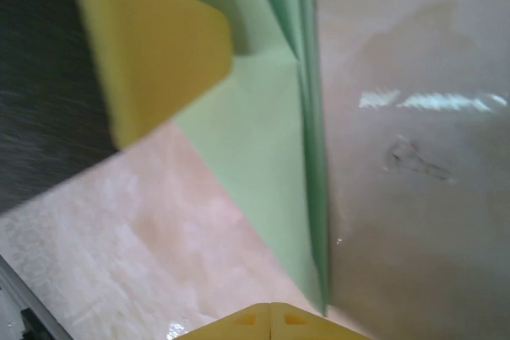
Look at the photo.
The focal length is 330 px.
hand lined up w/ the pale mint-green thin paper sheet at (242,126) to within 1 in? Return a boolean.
False
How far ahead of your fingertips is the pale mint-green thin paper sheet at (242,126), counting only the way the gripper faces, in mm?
33 mm.
